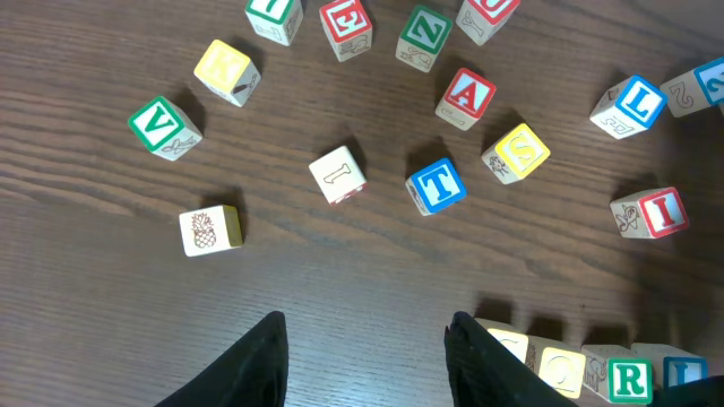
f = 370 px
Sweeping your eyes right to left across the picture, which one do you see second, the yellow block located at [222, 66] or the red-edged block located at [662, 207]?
the yellow block

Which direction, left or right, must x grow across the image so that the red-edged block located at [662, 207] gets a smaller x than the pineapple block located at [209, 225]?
left

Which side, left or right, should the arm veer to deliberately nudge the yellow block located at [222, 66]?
left

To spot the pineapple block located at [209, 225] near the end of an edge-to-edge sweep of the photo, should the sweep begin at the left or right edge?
right

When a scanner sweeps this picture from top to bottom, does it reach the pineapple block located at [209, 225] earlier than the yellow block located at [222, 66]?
no

